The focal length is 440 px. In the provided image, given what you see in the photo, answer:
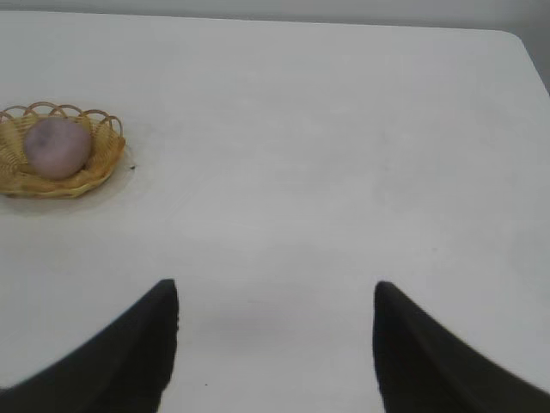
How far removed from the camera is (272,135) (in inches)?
18.24

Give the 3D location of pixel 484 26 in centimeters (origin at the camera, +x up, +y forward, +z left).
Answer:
(23.7, 61.8, -28.7)

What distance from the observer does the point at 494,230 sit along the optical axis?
1.257 feet

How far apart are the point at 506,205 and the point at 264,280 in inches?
9.04

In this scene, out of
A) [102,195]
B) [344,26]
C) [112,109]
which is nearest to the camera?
[102,195]

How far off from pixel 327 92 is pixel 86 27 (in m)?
0.351

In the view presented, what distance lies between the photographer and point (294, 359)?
1.026 ft

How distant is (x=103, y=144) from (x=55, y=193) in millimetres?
71

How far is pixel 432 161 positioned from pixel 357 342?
0.676 feet

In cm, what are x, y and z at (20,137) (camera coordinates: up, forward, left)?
(5.8, 42.8, 24.8)

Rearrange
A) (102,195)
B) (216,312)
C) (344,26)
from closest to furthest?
(216,312) → (102,195) → (344,26)

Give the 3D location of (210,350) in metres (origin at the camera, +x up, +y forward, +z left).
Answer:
(-0.110, 0.318, 0.048)

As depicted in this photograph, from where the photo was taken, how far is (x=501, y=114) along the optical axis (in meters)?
0.482

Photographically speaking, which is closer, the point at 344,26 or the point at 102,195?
the point at 102,195

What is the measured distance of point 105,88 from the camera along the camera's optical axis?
1.707 ft

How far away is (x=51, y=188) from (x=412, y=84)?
15.65 inches

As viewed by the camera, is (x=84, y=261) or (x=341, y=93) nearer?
(x=84, y=261)

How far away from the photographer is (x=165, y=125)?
1.565ft

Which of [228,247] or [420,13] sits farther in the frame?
[420,13]

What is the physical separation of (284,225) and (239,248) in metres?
0.045

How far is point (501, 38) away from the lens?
58.2 centimetres

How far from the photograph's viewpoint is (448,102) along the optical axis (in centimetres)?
49.5

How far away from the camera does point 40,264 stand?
0.365m
